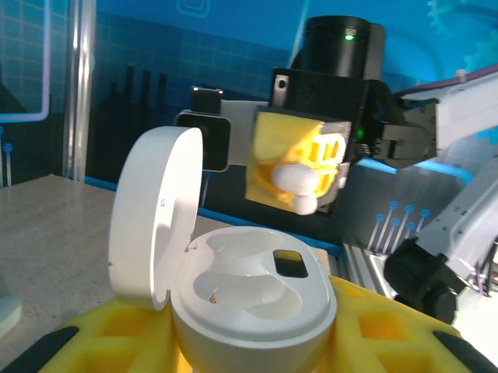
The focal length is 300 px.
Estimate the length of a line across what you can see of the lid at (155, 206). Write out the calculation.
True size ≈ 4.0 cm
Opposite edges: (137, 302), (171, 127)
Apparent size = √((171 - 137)² + (302 - 127)²) = 178 px
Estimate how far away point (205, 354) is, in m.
0.062
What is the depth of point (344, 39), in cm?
24.5
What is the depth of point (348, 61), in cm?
25.0
